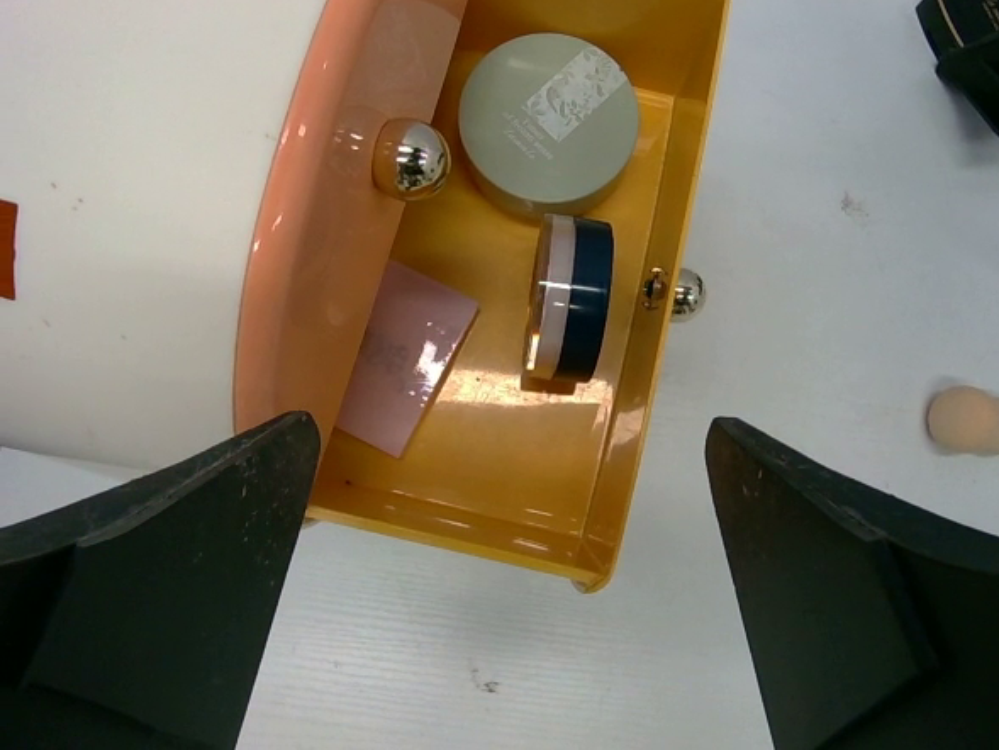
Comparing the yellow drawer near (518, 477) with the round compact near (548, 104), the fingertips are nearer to the yellow drawer.
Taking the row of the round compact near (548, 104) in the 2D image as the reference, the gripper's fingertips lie below it.
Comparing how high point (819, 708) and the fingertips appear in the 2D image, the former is lower.
